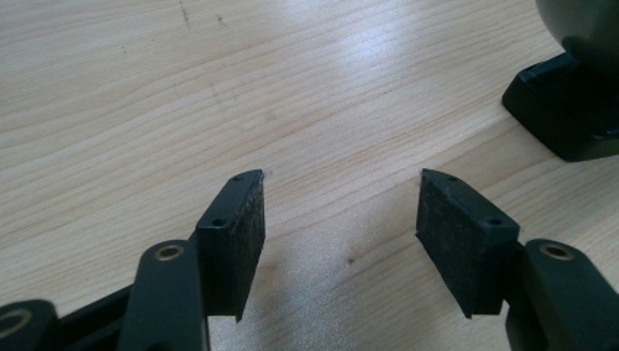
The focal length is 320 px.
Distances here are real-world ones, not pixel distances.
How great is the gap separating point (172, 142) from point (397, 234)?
0.360 ft

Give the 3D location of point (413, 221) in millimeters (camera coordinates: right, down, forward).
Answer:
(40, 18, 121)

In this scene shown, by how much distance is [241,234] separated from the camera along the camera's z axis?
0.240 ft

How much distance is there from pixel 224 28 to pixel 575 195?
0.206 meters

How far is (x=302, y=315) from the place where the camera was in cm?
10.4

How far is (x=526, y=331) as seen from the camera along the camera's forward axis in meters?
0.063

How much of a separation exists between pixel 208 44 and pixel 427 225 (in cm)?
16.7

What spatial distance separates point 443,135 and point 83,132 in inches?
6.89

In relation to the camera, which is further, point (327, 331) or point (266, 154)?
point (266, 154)

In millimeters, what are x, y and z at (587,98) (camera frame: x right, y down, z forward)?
(115, -31, 130)

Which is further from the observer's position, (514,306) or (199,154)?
(199,154)

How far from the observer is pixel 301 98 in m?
0.162

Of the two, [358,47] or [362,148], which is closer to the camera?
[362,148]

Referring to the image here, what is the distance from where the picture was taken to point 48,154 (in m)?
0.151

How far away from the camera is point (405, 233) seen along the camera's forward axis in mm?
118

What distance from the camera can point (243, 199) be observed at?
0.079 m

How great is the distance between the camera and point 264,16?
0.208 m

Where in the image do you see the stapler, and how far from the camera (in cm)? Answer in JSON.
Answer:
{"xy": [570, 110], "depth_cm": 12.8}
